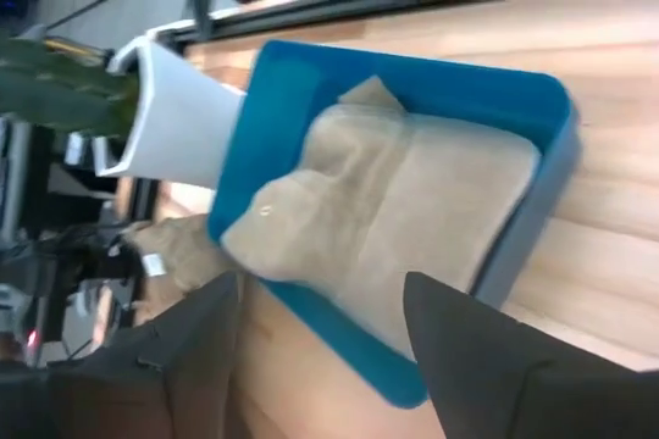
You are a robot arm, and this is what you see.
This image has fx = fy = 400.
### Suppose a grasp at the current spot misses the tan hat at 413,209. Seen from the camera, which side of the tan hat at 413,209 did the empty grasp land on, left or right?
Left.

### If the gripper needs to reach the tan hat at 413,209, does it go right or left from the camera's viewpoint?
Right.

